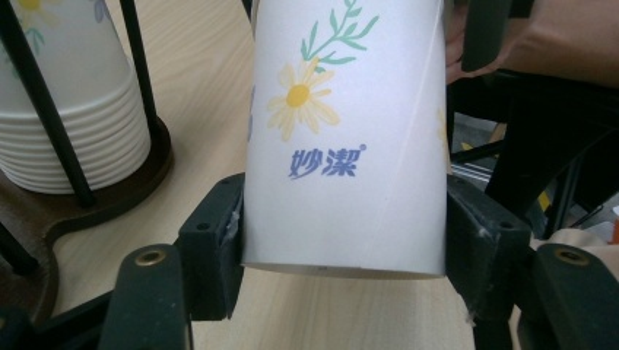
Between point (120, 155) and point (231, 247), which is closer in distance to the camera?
point (231, 247)

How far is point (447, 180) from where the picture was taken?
81 millimetres

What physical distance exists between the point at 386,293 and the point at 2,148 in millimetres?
199

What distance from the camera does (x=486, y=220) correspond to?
0.064m

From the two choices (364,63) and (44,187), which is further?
(44,187)

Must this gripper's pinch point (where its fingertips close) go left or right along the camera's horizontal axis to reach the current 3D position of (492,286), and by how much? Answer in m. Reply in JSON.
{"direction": "right", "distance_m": 0.028}

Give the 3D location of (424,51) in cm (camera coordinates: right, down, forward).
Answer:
(2.5, -2.7, 6.8)

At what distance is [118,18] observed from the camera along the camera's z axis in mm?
331

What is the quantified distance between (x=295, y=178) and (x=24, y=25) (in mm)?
123

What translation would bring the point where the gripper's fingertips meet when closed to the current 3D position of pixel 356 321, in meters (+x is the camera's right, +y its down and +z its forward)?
(0.015, 0.068, 0.048)

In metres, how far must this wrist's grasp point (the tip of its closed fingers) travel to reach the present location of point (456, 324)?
0.117

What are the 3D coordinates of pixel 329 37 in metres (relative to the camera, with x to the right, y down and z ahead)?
(0.004, -0.028, 0.065)

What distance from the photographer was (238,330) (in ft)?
0.485

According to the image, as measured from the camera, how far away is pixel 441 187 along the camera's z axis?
0.222 ft

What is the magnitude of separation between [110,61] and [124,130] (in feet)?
0.118

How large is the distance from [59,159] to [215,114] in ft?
0.415

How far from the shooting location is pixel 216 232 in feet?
0.208

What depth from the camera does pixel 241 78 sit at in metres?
0.297

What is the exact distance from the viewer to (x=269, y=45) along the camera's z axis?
0.241ft

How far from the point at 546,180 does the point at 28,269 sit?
477mm

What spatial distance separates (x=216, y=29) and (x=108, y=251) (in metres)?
0.280

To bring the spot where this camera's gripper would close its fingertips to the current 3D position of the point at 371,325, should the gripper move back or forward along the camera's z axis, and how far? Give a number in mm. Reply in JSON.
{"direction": "forward", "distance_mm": 48}

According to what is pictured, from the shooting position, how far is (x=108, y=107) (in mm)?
150

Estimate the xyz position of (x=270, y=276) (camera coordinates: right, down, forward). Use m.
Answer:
(-0.021, 0.054, 0.169)

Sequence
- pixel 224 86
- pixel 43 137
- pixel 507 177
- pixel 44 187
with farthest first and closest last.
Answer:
pixel 507 177 → pixel 224 86 → pixel 44 187 → pixel 43 137

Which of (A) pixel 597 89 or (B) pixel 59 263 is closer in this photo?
(B) pixel 59 263

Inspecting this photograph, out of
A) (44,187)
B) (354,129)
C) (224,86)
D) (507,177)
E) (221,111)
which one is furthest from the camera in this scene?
(507,177)
